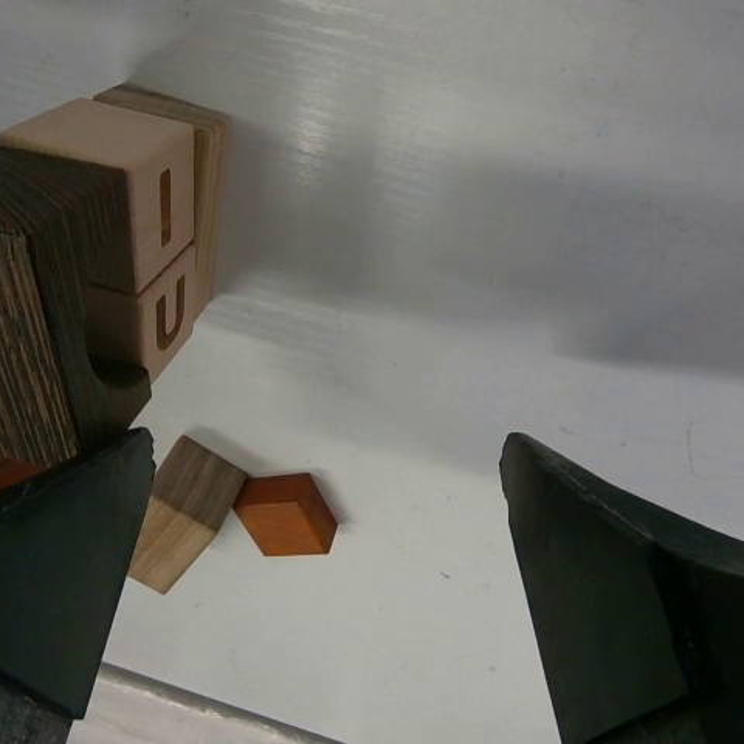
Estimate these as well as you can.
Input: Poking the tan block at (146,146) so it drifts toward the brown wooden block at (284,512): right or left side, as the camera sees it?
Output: left
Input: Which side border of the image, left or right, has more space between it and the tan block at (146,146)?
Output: right
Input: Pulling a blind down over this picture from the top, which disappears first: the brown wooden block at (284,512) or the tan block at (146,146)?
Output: the tan block
